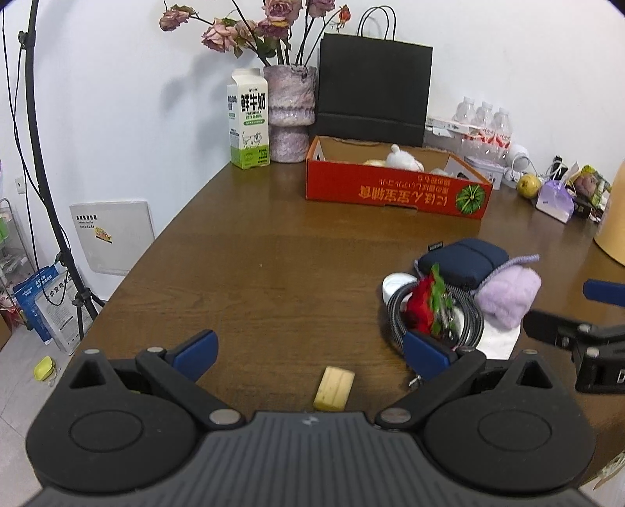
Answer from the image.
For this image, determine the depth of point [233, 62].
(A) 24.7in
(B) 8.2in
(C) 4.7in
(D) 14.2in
(A) 24.7in
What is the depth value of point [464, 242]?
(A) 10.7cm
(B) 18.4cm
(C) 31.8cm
(C) 31.8cm
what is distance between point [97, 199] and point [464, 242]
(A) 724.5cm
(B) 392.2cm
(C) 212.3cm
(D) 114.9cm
(D) 114.9cm
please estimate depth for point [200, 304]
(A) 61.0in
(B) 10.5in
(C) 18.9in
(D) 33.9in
(B) 10.5in
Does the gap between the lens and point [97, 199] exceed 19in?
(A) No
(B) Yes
(B) Yes
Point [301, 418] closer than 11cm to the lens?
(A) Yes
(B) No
(A) Yes
